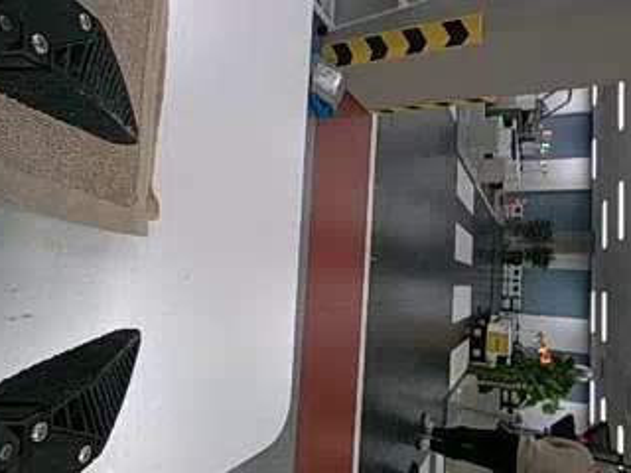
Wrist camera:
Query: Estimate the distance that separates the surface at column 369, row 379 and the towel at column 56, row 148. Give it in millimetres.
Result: They're about 3111mm apart.
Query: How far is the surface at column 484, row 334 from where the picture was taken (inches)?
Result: Approximately 316.6in.
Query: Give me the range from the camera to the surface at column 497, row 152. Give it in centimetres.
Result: The camera is 696.2cm from the surface at column 497, row 152.
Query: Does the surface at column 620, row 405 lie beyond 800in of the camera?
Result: No.
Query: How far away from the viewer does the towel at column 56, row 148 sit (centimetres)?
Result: 21.4cm from the camera.
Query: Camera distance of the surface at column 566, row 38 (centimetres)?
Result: Roughly 192.4cm from the viewpoint.
